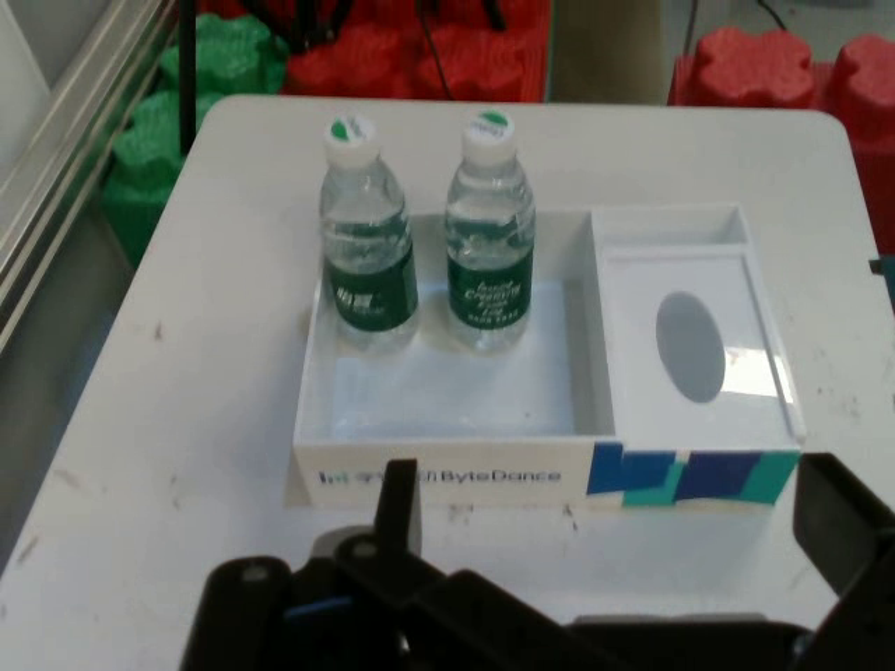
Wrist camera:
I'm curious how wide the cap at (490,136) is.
29mm
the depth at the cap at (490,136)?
494mm
